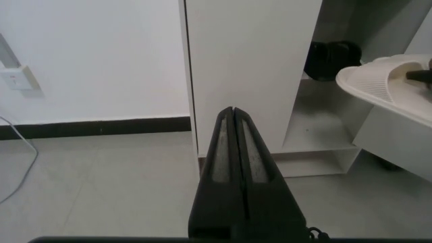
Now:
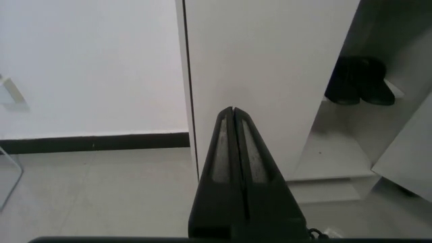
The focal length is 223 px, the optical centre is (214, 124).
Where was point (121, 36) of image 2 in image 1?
[127, 26]
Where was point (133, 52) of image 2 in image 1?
[138, 41]
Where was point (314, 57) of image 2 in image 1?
[291, 36]
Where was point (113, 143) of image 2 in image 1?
[120, 127]
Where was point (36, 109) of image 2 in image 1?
[49, 95]
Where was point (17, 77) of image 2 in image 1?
[34, 66]
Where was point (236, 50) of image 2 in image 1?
[227, 30]
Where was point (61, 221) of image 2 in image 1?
[75, 194]
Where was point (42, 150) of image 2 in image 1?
[54, 134]
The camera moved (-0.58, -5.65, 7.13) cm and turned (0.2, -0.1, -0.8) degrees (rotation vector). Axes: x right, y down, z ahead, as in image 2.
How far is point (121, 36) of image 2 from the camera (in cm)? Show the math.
Match in image 1: (127, 26)
Lens distortion: small
Without the rotation = (127, 26) rotated by (-0.2, 0.1, 0.8) degrees = (129, 26)
Shift in y = 26 − 36 = -10 px
Pixels from centre = 26 − 124 = -98 px
Depth = (focal length × move down − pixels from centre × move ahead) ÷ shift = (223 × (-5.65) − (-98) × 7.13) ÷ (-10) = (-1259.95 − (-698.74)) ÷ (-10) = -561.21 ÷ (-10) = 56.1 cm
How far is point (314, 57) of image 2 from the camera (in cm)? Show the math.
Match in image 1: (291, 36)
Lens distortion: small
Without the rotation = (291, 36) rotated by (-0.2, 0.1, 0.8) degrees = (293, 38)
Shift in x = 293 − 314 = -21 px
Pixels from centre = 293 − 214 = 79 px
Depth = (focal length × move right − pixels from centre × move ahead) ÷ shift = (223 × (-0.58) − 79 × 7.13) ÷ (-21) = (-129.34 − 563.27) ÷ (-21) = -692.61 ÷ (-21) = 33.0 cm
